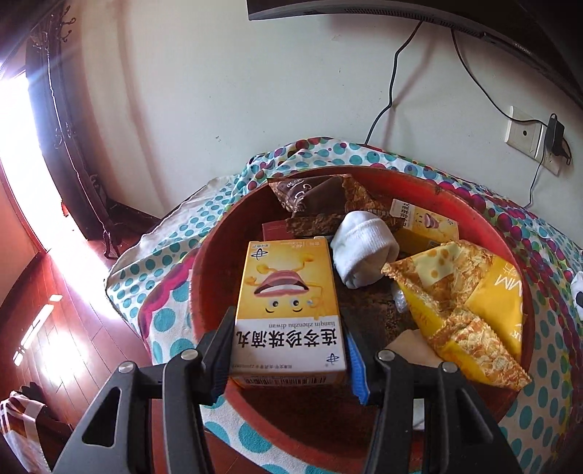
Q1. between the point at (x=281, y=269) and the point at (x=340, y=241) which is further from camera
A1. The point at (x=340, y=241).

Q2. How far back from the lens is the point at (x=292, y=240)?
A2. It's roughly 13.8 cm from the lens.

Q3. How far away does the point at (x=362, y=360) sit from the point where this was shot?
A3. Approximately 7.1 cm.

Q4. Which is farther away in this picture, the point at (x=191, y=150) or the point at (x=167, y=261)?
A4. The point at (x=191, y=150) is the more distant one.

Q5. Give the depth of the point at (x=188, y=331) relative to the camera.
A5. Somewhere near 16.8 cm.

Q6. How much is the distance from the point at (x=292, y=240) to the point at (x=188, y=331)?
A6. Best guess: 11.8 cm.

